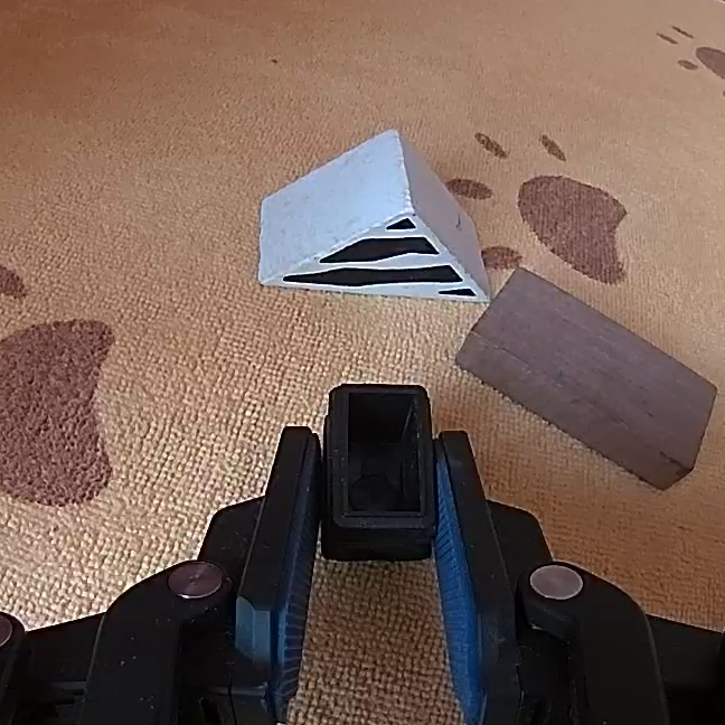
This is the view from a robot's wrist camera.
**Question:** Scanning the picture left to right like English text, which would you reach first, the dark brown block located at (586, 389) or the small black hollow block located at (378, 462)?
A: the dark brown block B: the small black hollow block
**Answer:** B

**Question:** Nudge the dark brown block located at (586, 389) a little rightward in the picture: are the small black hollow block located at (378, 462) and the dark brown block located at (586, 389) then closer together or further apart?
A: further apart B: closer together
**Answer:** A

